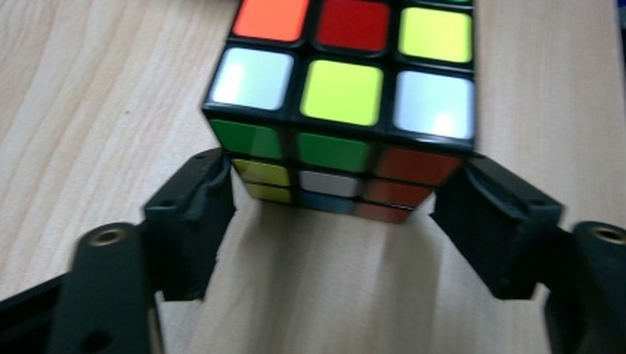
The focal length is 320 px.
Query: What's the depth of the scrambled six-colour plastic puzzle cube seen at x=343, y=95 in this frame?
Result: Somewhere near 0.066 meters.
Query: Is pixel x=291, y=250 in front of pixel x=356, y=49, as seen from the camera?
Result: no
Query: Would pixel x=363, y=283 be more than 0.17 meters from the camera in this shot?
Result: no
Query: what is distance of pixel x=434, y=171 to the camera
Result: Roughly 0.071 meters.
Query: Which lies at the greater depth: pixel x=257, y=24 or pixel x=487, y=316?
Result: Farther: pixel x=487, y=316
